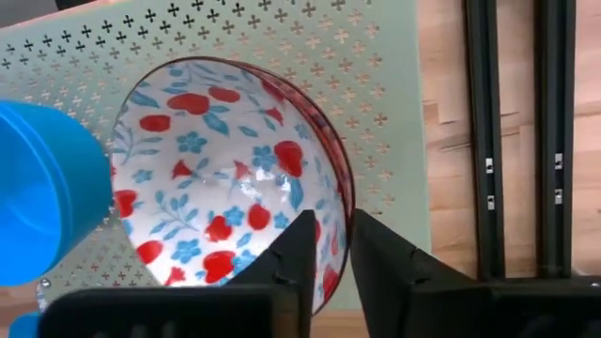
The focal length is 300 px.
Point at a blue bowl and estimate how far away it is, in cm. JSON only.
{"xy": [54, 167], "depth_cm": 16.8}
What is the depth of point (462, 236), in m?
0.31
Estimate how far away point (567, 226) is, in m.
0.28
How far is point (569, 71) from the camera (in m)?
0.25
